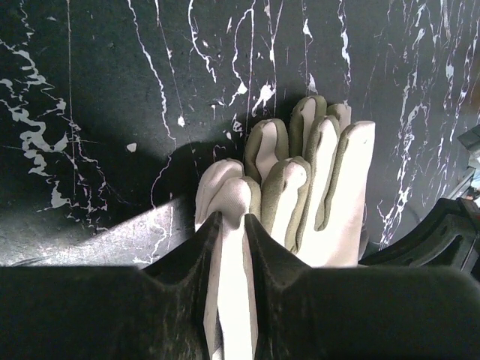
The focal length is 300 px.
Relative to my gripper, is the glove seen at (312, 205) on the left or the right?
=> right
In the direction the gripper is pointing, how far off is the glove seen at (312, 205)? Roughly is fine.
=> 2 cm
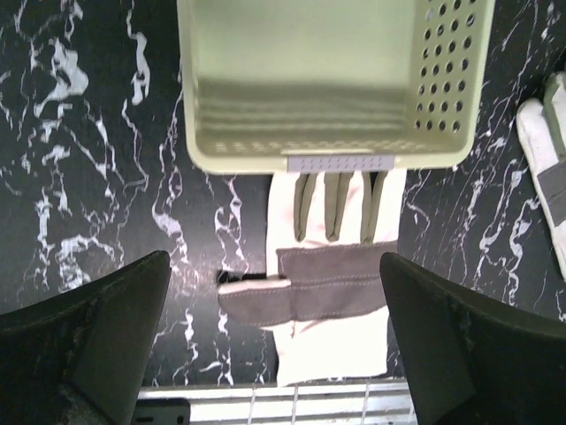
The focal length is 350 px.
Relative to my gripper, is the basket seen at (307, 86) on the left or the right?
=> right
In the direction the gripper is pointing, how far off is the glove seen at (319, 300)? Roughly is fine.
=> 8 cm
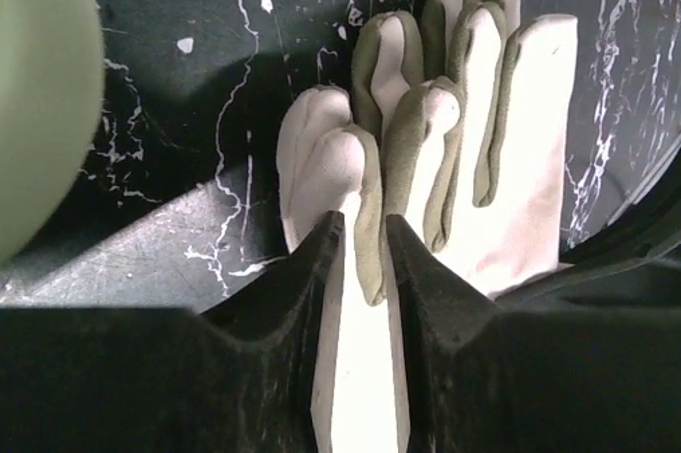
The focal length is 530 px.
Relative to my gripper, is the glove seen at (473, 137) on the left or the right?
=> right
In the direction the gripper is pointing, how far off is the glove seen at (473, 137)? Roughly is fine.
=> 4 cm
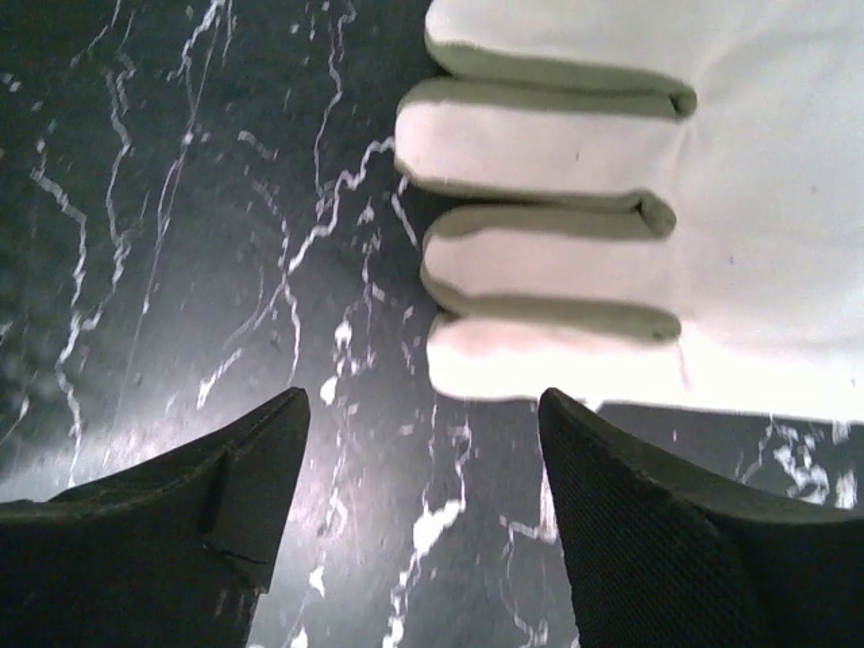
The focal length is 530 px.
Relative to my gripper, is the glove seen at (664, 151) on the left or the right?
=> right
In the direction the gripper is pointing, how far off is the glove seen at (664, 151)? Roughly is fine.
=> 6 cm
